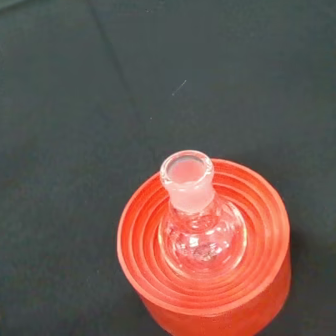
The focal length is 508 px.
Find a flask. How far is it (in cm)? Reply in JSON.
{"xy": [197, 223], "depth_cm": 26.4}
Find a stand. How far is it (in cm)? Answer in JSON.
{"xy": [148, 268], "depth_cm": 28.1}
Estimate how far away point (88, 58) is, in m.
0.468
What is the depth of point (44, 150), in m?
0.407
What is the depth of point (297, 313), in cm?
28.9
